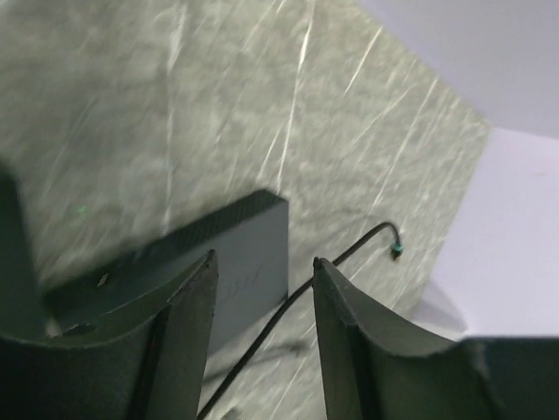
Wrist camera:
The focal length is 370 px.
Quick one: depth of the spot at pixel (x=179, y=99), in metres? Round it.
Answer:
Along the camera's viewing axis, the spot at pixel (x=179, y=99) is 0.21 metres out.
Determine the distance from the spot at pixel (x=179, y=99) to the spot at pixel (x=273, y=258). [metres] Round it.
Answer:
The 3D distance between the spot at pixel (x=179, y=99) and the spot at pixel (x=273, y=258) comes to 0.13 metres.
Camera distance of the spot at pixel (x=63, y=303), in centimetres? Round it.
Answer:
The z-distance from the camera to the spot at pixel (x=63, y=303) is 18 centimetres.
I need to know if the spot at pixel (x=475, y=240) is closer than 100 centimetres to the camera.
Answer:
Yes
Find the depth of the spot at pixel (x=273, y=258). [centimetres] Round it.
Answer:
In camera coordinates, the spot at pixel (x=273, y=258) has a depth of 28 centimetres.
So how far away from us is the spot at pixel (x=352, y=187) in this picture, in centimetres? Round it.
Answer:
The camera sees the spot at pixel (x=352, y=187) at a depth of 38 centimetres.
